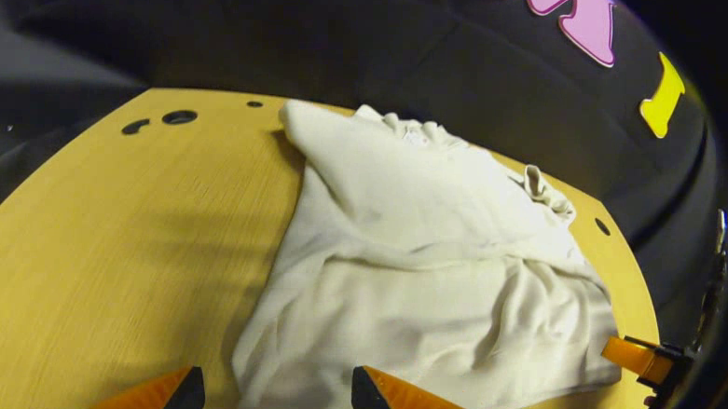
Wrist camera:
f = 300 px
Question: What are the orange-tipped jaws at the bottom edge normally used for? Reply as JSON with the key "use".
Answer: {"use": "gripping and picking up objects"}

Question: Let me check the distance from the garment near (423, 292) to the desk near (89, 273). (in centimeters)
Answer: 28.2

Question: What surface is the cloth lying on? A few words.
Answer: A yellowish wood-look tabletop

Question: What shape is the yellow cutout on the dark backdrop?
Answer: It is shaped like a capital letter I.

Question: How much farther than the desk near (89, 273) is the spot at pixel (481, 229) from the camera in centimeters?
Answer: 18.0

